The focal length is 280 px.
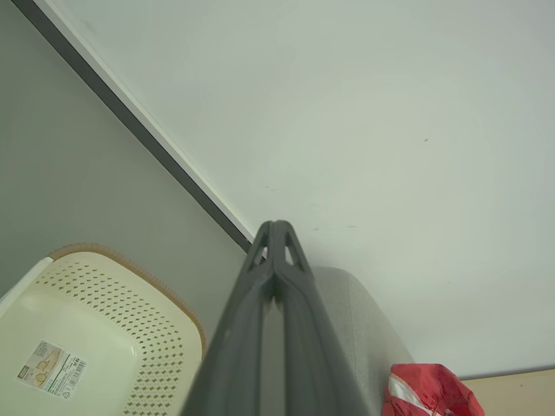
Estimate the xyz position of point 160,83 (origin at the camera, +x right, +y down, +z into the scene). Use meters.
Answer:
(-0.237, -0.253, 0.570)

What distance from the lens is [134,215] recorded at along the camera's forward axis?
2.020ft

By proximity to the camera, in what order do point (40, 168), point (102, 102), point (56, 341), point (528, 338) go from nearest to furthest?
point (56, 341)
point (40, 168)
point (102, 102)
point (528, 338)

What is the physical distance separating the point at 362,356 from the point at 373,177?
1.312ft

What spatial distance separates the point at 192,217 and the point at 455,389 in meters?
0.711

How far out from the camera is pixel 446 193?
0.684 metres

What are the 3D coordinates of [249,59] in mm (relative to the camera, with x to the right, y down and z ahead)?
(-52, -280, 535)

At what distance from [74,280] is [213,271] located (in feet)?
1.345

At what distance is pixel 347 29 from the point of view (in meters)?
0.498

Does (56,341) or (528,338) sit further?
(528,338)

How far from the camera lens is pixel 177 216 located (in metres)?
0.728

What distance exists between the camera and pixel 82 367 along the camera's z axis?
42.2 cm

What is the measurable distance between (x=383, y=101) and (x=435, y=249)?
467 millimetres

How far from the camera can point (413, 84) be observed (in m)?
0.544

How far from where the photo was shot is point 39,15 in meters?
0.498

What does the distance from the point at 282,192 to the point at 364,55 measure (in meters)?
0.339

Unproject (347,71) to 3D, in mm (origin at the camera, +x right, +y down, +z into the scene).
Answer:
(132, -258, 539)

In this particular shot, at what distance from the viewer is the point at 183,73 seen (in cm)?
55.7

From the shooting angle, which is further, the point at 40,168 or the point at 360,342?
the point at 360,342

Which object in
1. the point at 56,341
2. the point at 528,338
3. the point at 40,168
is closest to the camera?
the point at 56,341

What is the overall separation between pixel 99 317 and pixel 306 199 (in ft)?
1.647

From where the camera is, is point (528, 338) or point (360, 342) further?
point (528, 338)

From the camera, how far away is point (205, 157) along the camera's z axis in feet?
2.177
